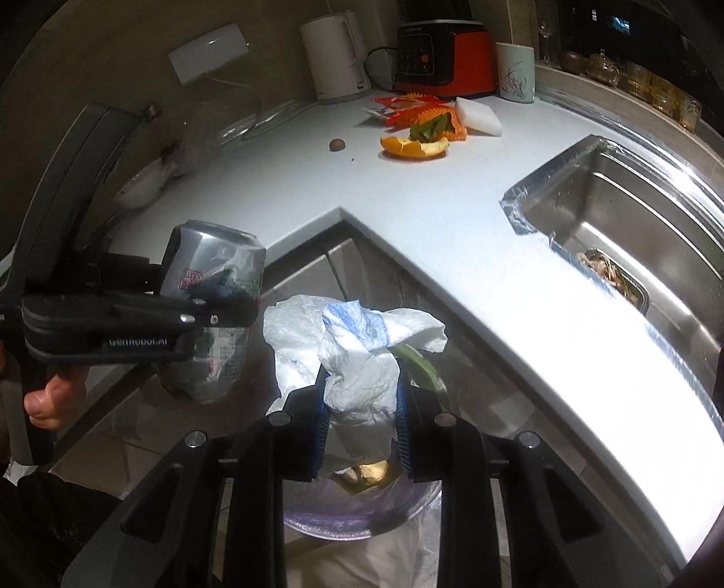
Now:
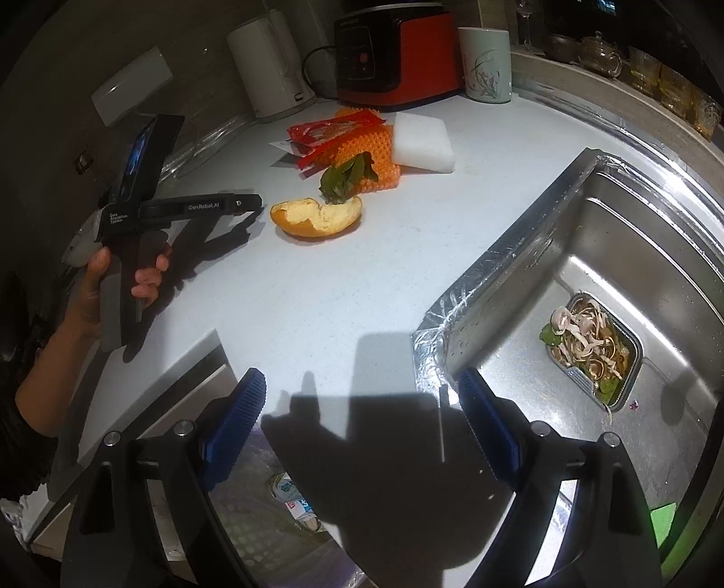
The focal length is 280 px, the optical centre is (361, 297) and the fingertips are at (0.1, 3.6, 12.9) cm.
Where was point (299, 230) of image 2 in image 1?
[408, 151]
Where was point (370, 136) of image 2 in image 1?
[441, 109]
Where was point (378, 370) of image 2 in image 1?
[483, 214]
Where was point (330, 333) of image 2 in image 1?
[441, 200]
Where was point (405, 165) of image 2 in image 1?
[470, 127]
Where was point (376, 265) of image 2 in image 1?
[464, 173]
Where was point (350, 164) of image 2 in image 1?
[437, 119]
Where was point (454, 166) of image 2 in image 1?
[502, 133]
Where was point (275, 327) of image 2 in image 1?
[398, 199]
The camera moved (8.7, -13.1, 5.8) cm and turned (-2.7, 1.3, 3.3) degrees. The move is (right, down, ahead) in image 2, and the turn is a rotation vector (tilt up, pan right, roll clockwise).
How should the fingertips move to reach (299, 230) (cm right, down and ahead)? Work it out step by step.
Same point in image 1: (408, 151)
Lens distortion: too large to triangulate
Depth by eye ≈ 22.5 cm
Right of the camera ≈ -5.2 cm
Down from the camera ≈ -5.6 cm
Offset = (right, down, depth) - fingertips = (-5.2, -5.6, 22.5) - (0.1, 3.6, 12.9) = (-5.3, -9.2, 9.6) cm
Between the fingers? no
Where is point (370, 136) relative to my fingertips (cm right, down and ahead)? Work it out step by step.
Same point in image 1: (441, 109)
Lens distortion: too large to triangulate
Depth by eye ≈ 27.8 cm
Right of the camera ≈ 1.0 cm
Down from the camera ≈ -18.2 cm
Offset = (right, down, depth) - fingertips = (1.0, -18.2, 27.8) - (0.1, 3.6, 12.9) = (0.9, -21.8, 14.9) cm
Between the fingers? no
